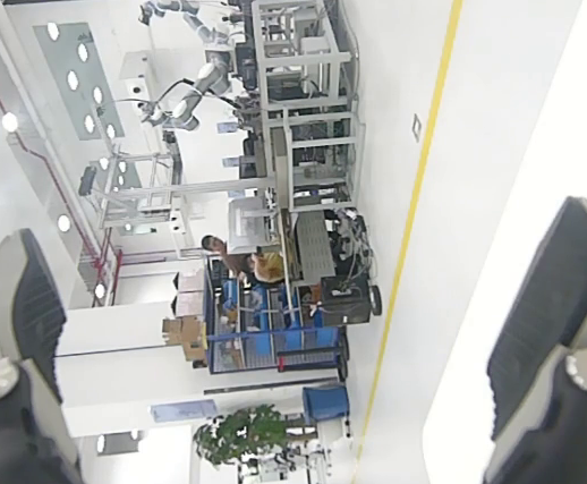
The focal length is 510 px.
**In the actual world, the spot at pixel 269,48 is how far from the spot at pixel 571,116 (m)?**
It comes to 3.95 metres.

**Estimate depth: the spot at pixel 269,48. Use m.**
Roughly 3.99 metres.

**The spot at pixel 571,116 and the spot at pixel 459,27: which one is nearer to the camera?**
Closer: the spot at pixel 571,116

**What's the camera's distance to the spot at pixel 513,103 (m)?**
Around 1.82 metres.

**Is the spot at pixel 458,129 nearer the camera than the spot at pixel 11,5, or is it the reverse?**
I'd say the spot at pixel 458,129.

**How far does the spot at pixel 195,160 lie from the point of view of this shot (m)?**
Estimated at 4.95 metres.

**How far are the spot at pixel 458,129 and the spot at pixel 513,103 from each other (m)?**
That's roughly 0.51 metres.

